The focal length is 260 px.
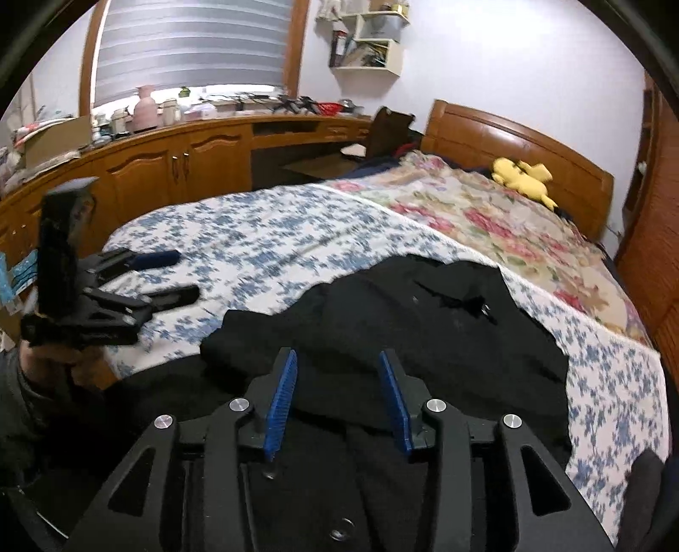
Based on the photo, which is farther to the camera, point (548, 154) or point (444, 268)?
point (548, 154)

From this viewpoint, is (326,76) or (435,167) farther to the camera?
(326,76)

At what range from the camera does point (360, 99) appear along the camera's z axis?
2.121 metres

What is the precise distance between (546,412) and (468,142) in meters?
2.095

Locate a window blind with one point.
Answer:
[191,43]

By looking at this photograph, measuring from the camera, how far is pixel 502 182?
1.318 metres

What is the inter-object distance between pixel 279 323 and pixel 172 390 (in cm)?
12.2

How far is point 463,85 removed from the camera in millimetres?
1556

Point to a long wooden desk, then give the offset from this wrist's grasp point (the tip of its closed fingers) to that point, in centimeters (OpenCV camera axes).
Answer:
(204, 149), offset (-60.2, -67.6, 88.1)

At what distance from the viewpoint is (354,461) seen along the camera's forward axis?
0.182 metres

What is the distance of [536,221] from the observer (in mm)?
1056

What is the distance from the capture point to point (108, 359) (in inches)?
8.36

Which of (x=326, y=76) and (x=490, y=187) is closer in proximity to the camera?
(x=490, y=187)

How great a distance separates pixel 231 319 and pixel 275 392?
0.614 feet

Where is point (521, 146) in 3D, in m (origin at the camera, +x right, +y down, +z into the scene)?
(1.319, -1.050, 1.452)

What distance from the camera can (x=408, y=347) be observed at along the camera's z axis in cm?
27.9

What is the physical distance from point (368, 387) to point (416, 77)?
2.507m

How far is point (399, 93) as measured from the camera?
6.232 feet

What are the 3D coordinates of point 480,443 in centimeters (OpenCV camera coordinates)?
(4.4, 4.7, 6.8)
